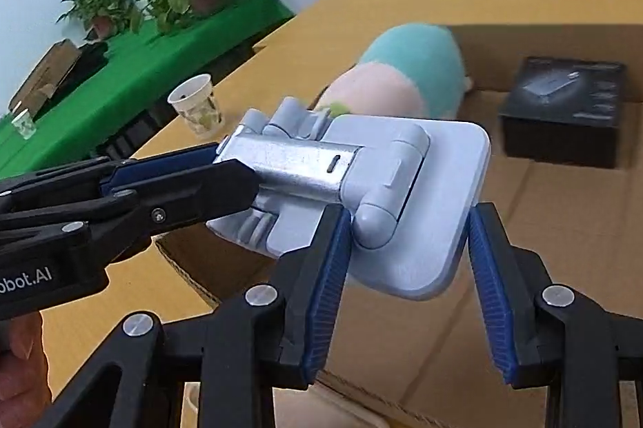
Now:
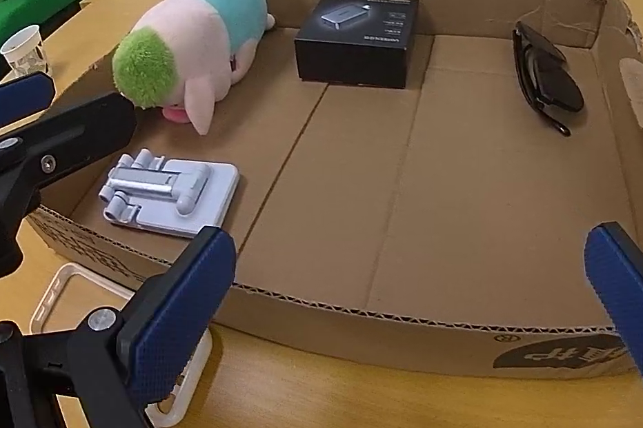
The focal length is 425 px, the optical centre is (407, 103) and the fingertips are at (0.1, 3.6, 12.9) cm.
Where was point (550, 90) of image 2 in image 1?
out of view
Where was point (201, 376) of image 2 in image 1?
out of view
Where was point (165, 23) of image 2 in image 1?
[357, 97]
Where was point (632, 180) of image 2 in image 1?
out of view
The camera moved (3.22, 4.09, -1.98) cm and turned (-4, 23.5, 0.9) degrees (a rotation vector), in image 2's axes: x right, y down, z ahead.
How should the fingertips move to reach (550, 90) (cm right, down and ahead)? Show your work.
In image 1: out of view, so can't triangulate
Estimated depth ≈ 31.5 cm
Right of the camera ≈ 11.0 cm
Down from the camera ≈ -1.0 cm
Offset = (right, down, depth) - fingertips = (11.0, -1.0, 31.5) - (0.1, 3.6, 12.9) = (10.9, -4.6, 18.6) cm
Is that point where the fingertips would close? no
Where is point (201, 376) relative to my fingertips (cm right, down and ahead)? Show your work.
In image 1: out of view, so can't triangulate
Estimated depth ≈ 18.3 cm
Right of the camera ≈ -11.7 cm
Down from the camera ≈ 15.6 cm
Offset = (right, down, depth) - fingertips = (-11.7, 15.6, 18.3) - (0.1, 3.6, 12.9) = (-11.8, 12.0, 5.4) cm
Is that point where the fingertips would close? no
